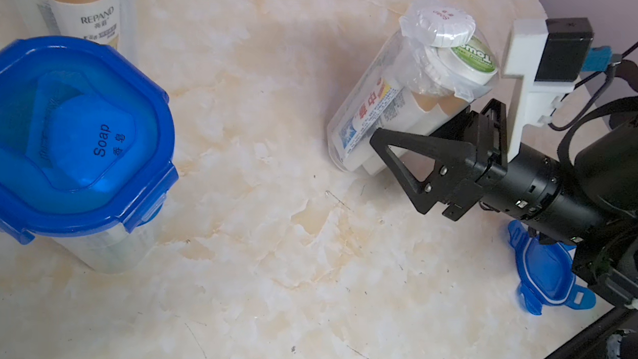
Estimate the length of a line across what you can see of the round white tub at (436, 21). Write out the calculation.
Physical size ≈ 4.8 cm
Opposite edges: (407, 11), (469, 40)
Apparent size = sqrt((469 - 407)^2 + (40 - 11)^2) = 68 px
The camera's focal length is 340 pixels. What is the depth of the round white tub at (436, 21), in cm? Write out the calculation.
Distance from the camera = focal length * physical size / apparent size = 340 * 4.8 / 68 = 24.0 cm
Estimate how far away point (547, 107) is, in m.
0.252
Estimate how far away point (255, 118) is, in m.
0.346
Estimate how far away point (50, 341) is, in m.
0.243
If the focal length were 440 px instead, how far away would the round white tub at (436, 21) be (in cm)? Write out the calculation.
Distance from the camera = focal length * physical size / apparent size = 440 * 4.8 / 68 = 31.1 cm
